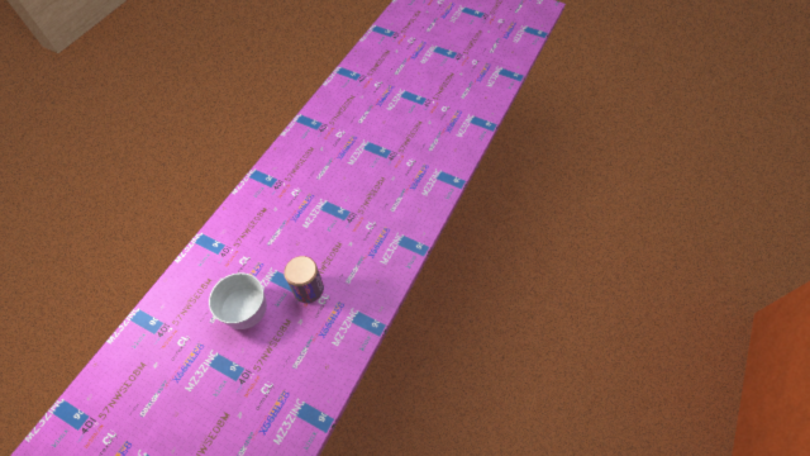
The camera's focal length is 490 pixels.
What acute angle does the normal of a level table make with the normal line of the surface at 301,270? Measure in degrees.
around 0°
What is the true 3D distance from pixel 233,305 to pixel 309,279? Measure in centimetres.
around 22.4 cm
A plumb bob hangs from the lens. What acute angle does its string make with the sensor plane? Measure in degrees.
around 59°
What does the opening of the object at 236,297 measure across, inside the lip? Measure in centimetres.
around 11.7 cm
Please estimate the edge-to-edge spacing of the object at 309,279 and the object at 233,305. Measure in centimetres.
around 5.8 cm
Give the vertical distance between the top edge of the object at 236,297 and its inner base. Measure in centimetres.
around 6.2 cm
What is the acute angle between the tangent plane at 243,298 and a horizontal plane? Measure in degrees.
around 0°
